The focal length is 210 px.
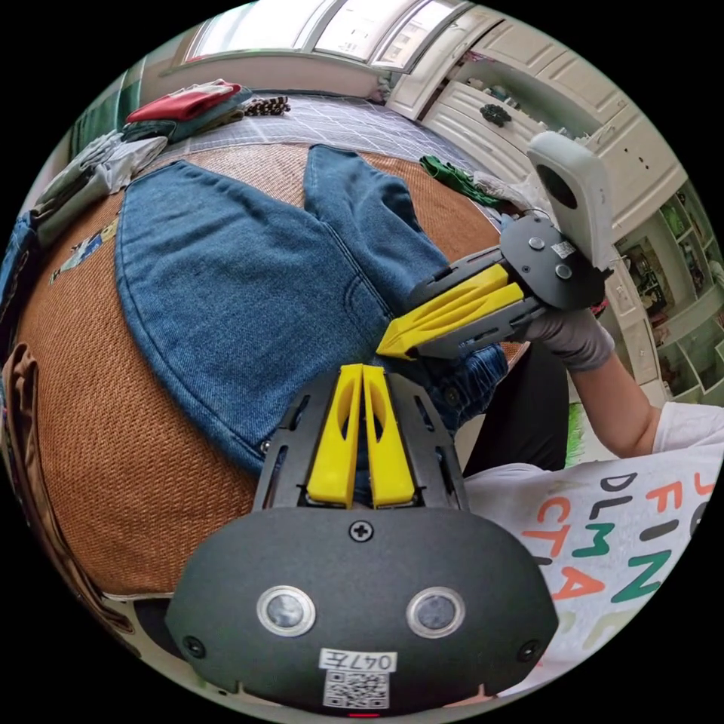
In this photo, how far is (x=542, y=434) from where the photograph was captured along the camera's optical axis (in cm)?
34.4

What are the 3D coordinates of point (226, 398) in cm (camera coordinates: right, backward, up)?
(-10.8, -14.6, -2.4)

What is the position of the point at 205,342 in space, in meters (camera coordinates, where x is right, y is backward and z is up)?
(-0.137, -0.153, 0.021)

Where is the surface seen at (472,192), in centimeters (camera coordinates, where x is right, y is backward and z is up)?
(46.9, -65.8, 75.5)

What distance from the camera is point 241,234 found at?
0.19m

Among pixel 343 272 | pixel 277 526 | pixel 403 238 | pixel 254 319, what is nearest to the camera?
pixel 277 526

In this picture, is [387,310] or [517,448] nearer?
[387,310]

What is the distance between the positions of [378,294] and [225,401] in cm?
18.8

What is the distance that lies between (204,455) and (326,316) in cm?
16.9

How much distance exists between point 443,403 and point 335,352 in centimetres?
13.7

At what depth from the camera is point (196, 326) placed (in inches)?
6.02

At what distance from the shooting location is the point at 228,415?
140 millimetres

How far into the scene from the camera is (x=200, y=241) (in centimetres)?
17.5

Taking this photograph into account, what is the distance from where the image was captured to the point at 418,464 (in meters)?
0.07

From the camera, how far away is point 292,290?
7.75 inches

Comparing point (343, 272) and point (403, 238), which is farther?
point (403, 238)

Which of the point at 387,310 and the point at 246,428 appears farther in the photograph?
the point at 387,310

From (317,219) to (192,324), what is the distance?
207mm

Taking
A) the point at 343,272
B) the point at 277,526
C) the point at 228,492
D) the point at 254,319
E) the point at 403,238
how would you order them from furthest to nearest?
the point at 403,238, the point at 343,272, the point at 254,319, the point at 228,492, the point at 277,526

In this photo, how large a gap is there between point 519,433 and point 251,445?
0.49 metres

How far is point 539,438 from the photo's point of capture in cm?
34.3

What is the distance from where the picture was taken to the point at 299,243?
0.21 metres

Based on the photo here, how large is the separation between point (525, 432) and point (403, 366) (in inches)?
14.34
